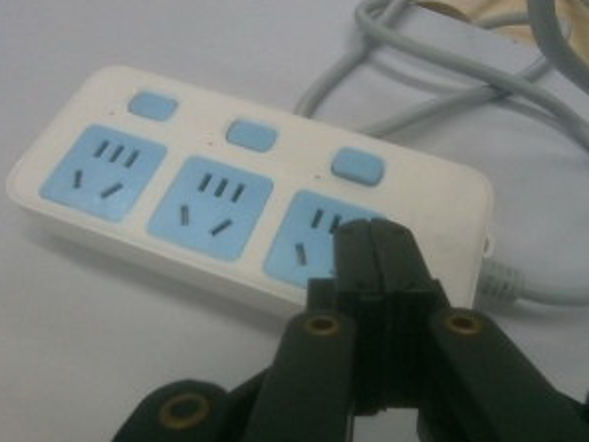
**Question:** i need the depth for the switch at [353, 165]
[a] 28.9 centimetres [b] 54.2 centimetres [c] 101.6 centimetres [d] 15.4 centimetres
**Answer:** [d] 15.4 centimetres

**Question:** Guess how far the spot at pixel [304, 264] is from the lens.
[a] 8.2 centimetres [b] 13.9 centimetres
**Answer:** [b] 13.9 centimetres

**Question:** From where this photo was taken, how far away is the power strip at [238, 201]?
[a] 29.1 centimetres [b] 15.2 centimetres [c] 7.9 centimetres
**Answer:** [b] 15.2 centimetres

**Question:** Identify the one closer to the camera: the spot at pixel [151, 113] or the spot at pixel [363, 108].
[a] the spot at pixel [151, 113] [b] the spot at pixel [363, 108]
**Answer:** [a] the spot at pixel [151, 113]

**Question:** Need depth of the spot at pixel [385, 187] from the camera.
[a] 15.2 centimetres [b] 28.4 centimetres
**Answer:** [a] 15.2 centimetres

